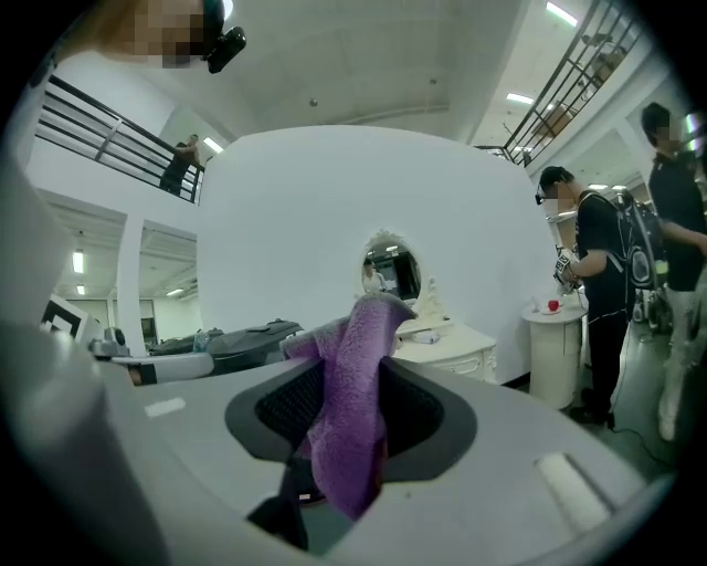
What is the distance between the camera and the surface at 312,200 in cm?
141.4 cm.
What's the depth of the surface at 229,221 in this frame in cm?
161.4 cm.
Give me the depth of the surface at 449,305. In cm, please.
116.5 cm.
please estimate depth for the surface at 484,308
In cm, please.
111.7 cm.
what is distance of the surface at 248,299 to the camera
In cm, please.
149.5 cm.
